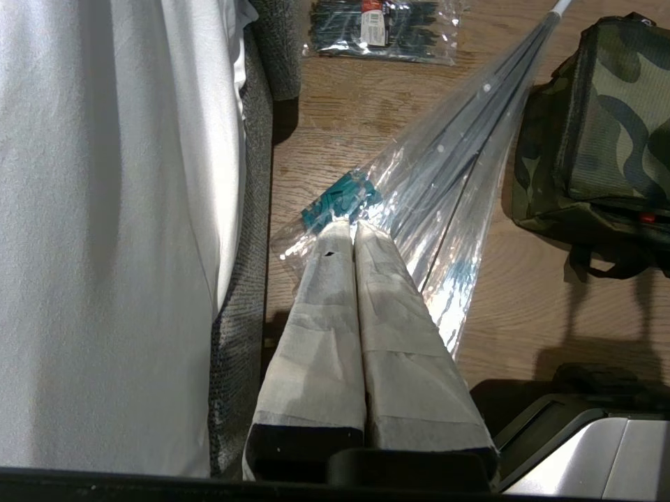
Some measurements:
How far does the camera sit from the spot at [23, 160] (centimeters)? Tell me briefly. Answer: The depth is 10.4 centimetres.
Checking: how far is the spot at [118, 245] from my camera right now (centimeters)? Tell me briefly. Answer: Close to 14.7 centimetres.
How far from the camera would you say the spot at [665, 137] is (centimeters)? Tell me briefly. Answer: Approximately 48.6 centimetres.
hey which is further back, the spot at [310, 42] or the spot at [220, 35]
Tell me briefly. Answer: The spot at [310, 42], it's more distant.
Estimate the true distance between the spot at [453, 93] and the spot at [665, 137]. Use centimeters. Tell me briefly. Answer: Best guess: 26.6 centimetres.
